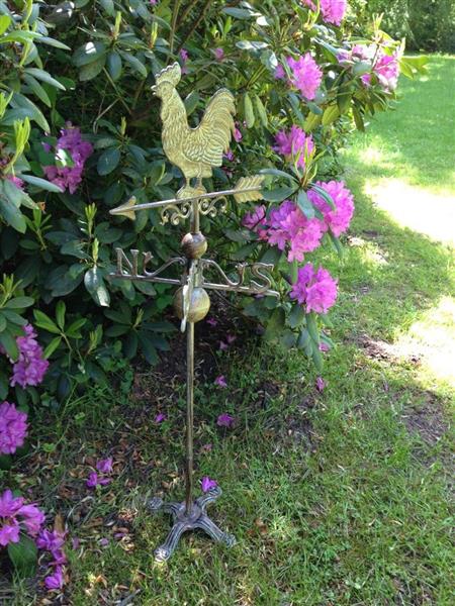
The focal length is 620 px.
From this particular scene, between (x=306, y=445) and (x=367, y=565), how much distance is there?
50 centimetres

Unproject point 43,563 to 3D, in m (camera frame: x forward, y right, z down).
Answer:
(1.78, -0.53, 0.75)

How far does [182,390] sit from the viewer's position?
2377 mm

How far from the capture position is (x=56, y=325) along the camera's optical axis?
6.63 feet

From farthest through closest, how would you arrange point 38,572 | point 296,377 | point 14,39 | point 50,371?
point 296,377 > point 50,371 > point 38,572 > point 14,39

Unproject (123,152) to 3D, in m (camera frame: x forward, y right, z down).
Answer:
(1.89, -0.32, -0.46)

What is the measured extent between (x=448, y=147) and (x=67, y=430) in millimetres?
5568

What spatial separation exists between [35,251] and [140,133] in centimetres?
54

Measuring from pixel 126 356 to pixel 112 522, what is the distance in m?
0.57

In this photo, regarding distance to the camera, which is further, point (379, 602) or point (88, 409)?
point (88, 409)

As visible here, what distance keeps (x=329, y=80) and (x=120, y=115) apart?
0.70m

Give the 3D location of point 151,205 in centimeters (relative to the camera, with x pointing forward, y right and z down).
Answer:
(140, -17, -22)

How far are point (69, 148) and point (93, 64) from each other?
0.29 meters

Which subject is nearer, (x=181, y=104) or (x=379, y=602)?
(x=181, y=104)

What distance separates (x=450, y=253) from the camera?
402 centimetres

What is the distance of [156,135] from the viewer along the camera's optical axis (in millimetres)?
2148

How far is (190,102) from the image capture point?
180 centimetres

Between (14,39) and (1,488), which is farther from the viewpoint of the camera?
(1,488)

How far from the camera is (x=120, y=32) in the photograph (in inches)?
71.4

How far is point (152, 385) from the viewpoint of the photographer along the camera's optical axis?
2369mm

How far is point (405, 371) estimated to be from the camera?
110 inches

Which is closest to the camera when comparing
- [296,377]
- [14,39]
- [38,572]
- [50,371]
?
[14,39]

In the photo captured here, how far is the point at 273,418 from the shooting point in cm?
233
